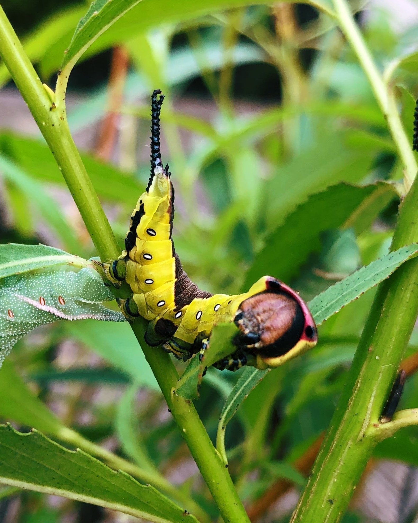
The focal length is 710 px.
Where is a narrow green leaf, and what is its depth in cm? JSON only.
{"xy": [314, 224], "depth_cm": 10.5}
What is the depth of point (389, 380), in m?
0.079
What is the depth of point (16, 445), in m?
0.076
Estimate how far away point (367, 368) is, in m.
0.079
